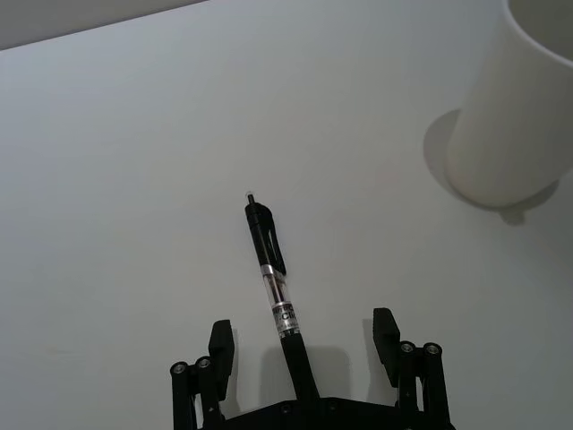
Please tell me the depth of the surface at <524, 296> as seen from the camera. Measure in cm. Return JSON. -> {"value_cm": 21.0}
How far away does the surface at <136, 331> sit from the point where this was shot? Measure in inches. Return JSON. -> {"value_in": 7.7}
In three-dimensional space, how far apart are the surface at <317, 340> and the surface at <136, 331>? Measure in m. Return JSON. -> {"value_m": 0.101}
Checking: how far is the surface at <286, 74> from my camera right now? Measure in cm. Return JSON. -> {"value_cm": 29.3}
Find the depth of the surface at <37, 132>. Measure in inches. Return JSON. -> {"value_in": 10.4}
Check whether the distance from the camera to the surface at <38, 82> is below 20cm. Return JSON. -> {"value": false}
